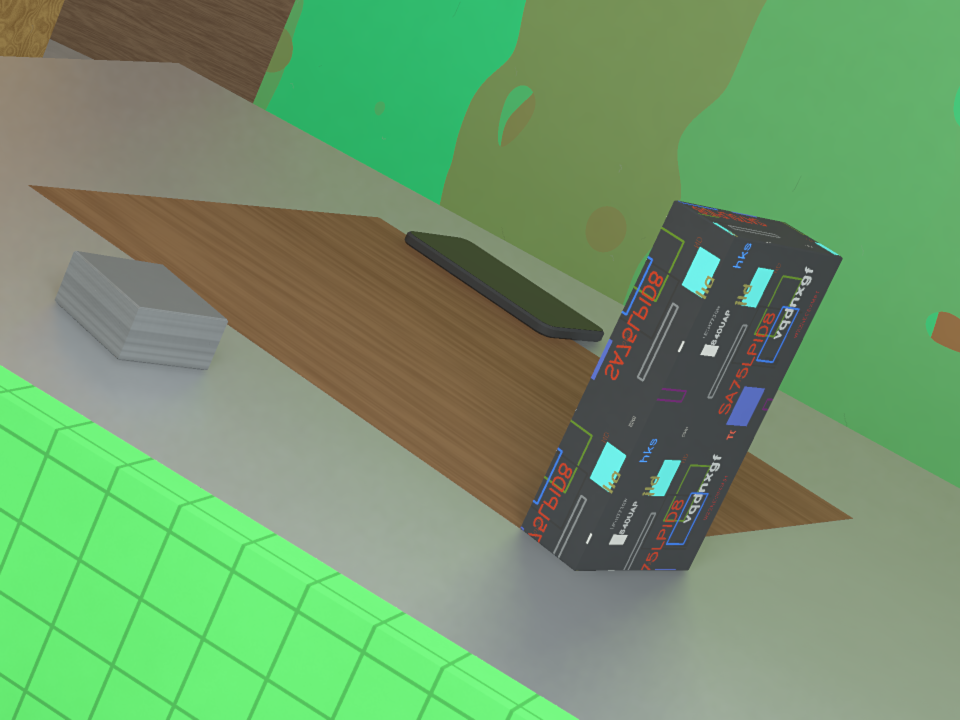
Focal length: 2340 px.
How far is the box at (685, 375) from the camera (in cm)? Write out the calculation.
Actual span: about 19.7 cm
Opposite edges: (590, 570), (764, 218)
Apparent span = sqrt((764 - 590)^2 + (570 - 218)^2) = 393 px
Depth = focal length * actual span / apparent span = 2340 * 19.7 / 393 = 117.3 cm
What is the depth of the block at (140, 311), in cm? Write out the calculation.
Actual span: about 8.9 cm
Opposite edges: (55, 298), (225, 325)
Apparent span = sqrt((225 - 55)^2 + (325 - 298)^2) = 172 px
Depth = focal length * actual span / apparent span = 2340 * 8.9 / 172 = 121.1 cm
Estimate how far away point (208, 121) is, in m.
1.72
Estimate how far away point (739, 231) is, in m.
1.13
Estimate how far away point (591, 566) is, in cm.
116.8
